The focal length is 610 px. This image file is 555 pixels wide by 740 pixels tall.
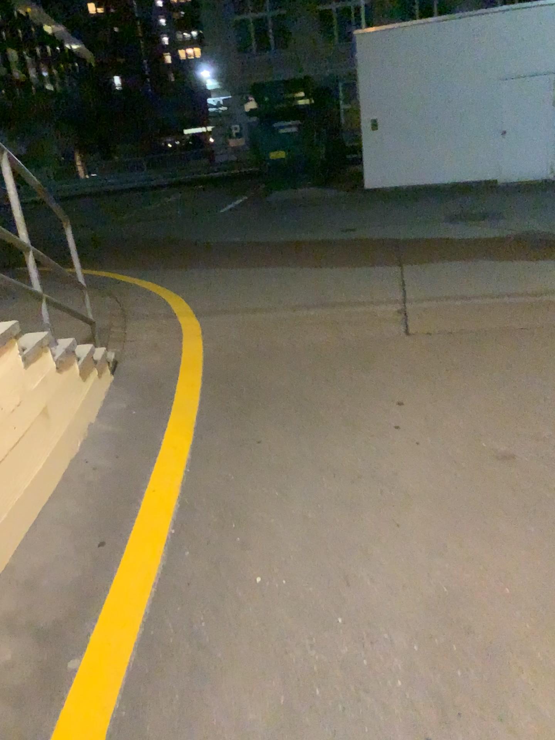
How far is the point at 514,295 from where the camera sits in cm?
485

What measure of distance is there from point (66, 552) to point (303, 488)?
97 centimetres

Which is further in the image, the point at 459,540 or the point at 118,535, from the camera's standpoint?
the point at 118,535

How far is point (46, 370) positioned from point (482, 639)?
2.10 m

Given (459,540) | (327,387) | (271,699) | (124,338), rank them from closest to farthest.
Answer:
1. (271,699)
2. (459,540)
3. (327,387)
4. (124,338)

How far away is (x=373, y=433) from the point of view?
9.74 feet

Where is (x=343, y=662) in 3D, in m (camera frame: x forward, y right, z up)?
(1.74, 0.19, -0.85)

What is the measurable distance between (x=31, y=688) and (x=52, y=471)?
44.2 inches

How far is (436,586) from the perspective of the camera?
197cm

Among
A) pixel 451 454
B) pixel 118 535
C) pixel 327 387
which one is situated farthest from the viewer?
pixel 327 387

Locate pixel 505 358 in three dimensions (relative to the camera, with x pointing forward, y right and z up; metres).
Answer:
(3.65, 1.37, 0.02)

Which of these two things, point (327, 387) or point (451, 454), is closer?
point (451, 454)

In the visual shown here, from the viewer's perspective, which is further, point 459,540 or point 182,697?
point 459,540

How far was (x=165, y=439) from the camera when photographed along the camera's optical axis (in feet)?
10.4

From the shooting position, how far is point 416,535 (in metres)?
2.22

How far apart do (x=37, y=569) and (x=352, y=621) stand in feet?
3.87

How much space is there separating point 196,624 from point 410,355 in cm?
240

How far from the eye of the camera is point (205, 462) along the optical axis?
2896 mm

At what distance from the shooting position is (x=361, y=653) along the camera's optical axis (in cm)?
176

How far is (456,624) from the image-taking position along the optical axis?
5.96ft

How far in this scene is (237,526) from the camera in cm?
239

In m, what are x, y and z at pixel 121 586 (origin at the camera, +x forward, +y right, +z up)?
(2.13, -0.54, -0.78)

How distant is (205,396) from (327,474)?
3.88ft
